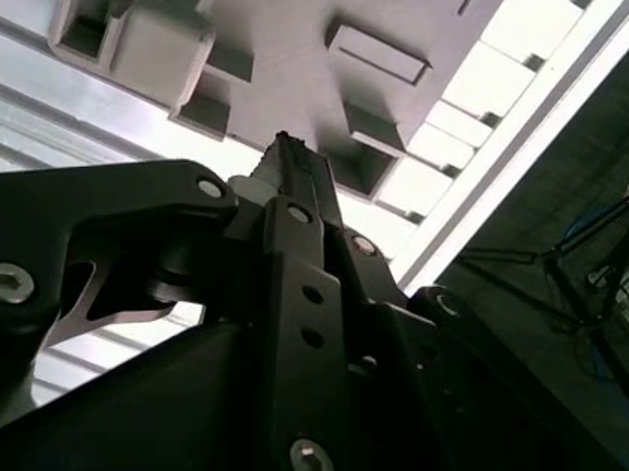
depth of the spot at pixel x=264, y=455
6.4 centimetres.
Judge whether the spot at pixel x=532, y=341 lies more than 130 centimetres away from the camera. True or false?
True.
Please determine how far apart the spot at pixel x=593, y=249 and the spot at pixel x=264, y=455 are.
151.8 centimetres.
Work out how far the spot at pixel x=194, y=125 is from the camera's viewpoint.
31.1 centimetres.
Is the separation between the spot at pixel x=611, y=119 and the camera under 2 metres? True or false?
True.
